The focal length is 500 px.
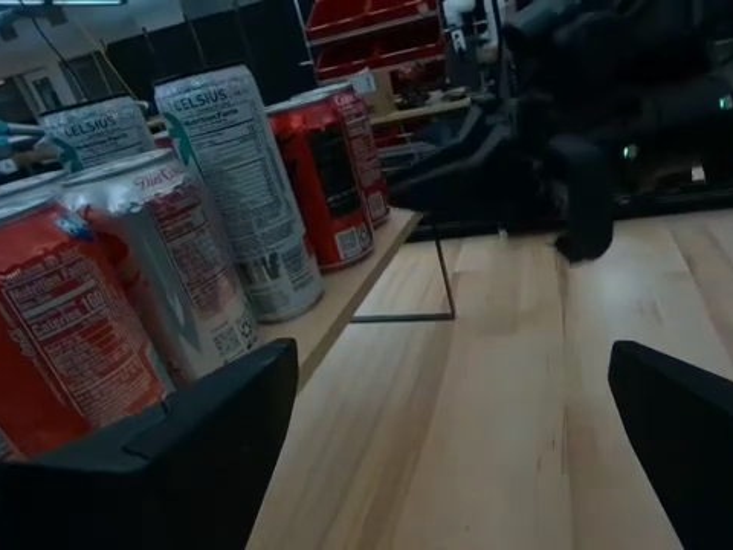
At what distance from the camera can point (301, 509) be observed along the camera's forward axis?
0.374 m

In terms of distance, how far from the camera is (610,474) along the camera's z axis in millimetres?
324

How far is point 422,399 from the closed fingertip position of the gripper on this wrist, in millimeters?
355

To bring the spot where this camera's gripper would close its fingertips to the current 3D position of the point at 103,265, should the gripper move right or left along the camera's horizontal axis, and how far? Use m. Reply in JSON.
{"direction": "left", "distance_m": 0.130}

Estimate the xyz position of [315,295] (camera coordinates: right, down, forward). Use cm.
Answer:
(-3.4, 1.4, 33.8)

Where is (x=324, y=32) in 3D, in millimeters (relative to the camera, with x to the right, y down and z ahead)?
(-293, -1729, 3575)

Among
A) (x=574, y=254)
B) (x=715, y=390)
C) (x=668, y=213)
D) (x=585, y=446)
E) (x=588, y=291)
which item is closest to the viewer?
(x=715, y=390)

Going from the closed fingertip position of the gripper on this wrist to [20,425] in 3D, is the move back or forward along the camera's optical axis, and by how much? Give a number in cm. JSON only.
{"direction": "forward", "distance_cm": 9.9}

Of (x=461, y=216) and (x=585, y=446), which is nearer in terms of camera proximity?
(x=461, y=216)

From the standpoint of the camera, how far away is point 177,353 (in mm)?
257

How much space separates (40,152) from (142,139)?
3.424 meters

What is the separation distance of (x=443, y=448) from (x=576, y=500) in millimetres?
108

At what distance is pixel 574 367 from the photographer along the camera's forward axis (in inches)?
16.94

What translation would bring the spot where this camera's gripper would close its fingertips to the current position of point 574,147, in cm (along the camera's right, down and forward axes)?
(7.4, -7.8, 11.0)

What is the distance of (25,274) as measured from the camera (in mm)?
190

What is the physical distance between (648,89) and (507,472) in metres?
0.271

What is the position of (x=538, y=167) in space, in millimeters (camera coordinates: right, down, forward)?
(92, -58, 257)

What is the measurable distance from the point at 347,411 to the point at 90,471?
42.7 centimetres

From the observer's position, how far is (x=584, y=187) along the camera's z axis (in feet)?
0.712

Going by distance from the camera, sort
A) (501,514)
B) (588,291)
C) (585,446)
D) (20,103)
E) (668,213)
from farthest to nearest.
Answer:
(20,103) > (668,213) > (588,291) > (585,446) > (501,514)

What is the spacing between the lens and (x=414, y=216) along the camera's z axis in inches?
18.26

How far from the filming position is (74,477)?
48 mm

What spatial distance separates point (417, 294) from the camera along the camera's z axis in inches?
24.90

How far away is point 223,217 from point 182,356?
0.090 meters

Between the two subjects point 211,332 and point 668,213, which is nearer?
point 211,332

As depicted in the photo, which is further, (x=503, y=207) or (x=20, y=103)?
(x=20, y=103)

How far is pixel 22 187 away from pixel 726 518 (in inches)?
12.80
